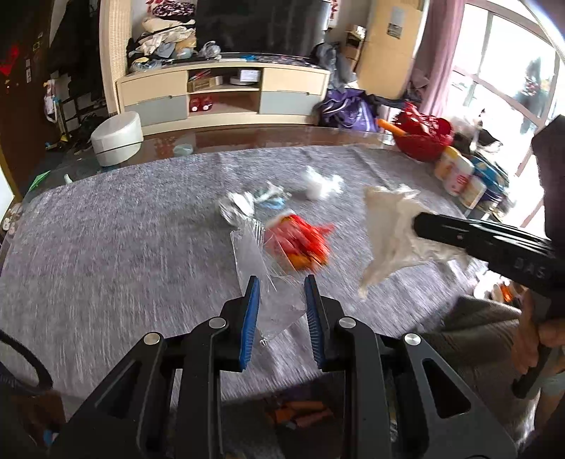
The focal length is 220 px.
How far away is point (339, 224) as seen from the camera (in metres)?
0.309

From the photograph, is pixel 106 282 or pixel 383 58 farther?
pixel 383 58

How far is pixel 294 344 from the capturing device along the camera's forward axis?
19.0 cm

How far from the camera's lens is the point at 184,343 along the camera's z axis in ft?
0.229

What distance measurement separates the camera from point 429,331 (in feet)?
0.672

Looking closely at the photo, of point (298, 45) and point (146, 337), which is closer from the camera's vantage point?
point (146, 337)

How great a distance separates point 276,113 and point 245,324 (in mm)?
1582

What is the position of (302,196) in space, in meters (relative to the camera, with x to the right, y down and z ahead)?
(0.030, -0.048, 0.339)

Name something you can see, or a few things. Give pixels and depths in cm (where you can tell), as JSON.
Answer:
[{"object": "crinkled clear plastic bag", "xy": [263, 279]}, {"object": "puffy clear plastic wad", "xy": [323, 185]}, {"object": "crumpled white paper ball", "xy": [238, 209], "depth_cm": 26.6}, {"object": "red basket", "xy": [421, 137], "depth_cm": 46.5}, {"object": "small blue-and-white scrap", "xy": [272, 198], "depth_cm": 30.9}]

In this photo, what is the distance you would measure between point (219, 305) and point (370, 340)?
0.175m

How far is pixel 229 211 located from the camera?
262 millimetres

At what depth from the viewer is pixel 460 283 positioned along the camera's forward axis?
0.846 ft

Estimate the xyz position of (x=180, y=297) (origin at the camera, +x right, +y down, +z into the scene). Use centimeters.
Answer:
(-10.8, 7.4, 20.4)

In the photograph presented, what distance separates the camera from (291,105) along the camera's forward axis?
54.75 inches

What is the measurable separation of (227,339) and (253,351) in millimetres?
130

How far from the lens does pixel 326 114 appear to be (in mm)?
1430

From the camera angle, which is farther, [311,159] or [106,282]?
[311,159]

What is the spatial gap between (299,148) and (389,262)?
354 millimetres
